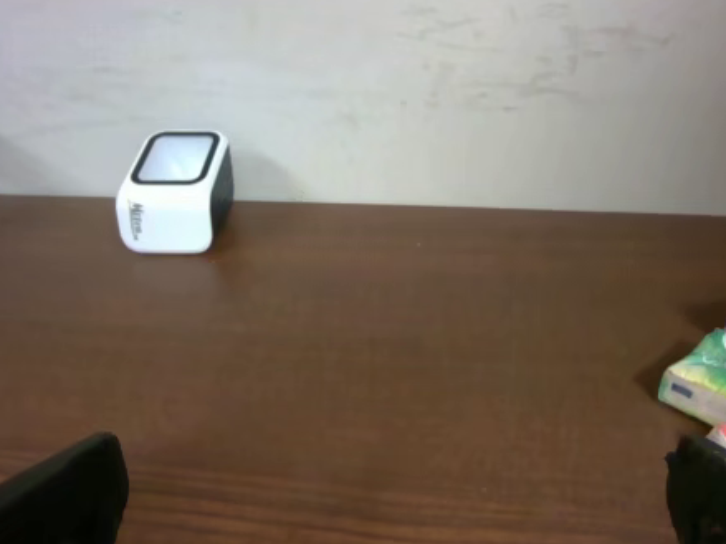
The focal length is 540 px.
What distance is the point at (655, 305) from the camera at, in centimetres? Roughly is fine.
44 centimetres.
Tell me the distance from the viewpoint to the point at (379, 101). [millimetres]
568 millimetres.
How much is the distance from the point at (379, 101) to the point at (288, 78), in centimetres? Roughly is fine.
10 centimetres.
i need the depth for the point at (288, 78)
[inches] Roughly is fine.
22 inches.
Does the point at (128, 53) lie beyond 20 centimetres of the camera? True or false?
True.
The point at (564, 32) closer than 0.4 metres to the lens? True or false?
False.
